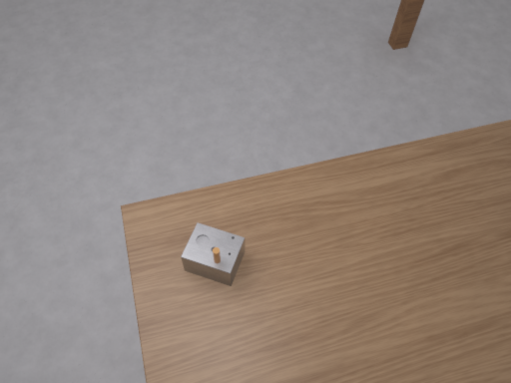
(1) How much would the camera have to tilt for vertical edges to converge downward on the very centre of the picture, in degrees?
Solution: 34 degrees
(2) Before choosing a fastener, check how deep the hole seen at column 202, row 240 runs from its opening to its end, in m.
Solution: 0.005 m
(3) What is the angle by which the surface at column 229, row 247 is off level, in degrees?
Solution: 0 degrees
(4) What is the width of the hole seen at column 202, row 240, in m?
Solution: 0.025 m
